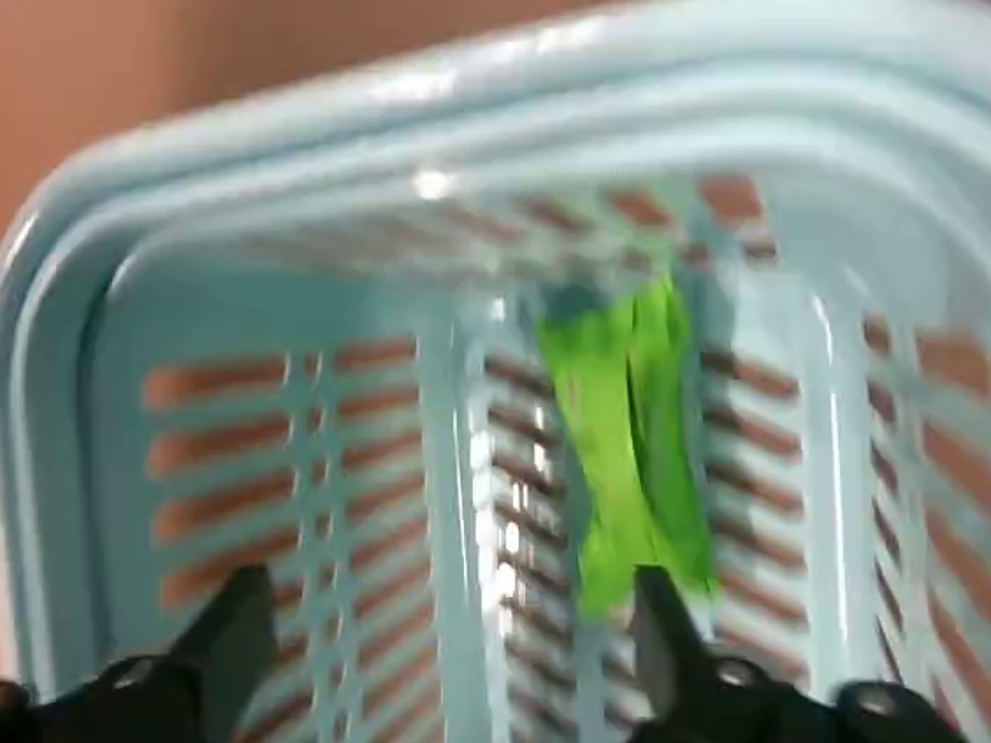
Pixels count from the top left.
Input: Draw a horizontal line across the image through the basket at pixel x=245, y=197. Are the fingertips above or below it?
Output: below
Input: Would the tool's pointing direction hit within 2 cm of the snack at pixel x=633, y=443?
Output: no
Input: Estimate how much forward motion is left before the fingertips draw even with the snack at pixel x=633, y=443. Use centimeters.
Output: 8.1
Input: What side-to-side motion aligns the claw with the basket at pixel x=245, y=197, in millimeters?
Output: 42 to the left
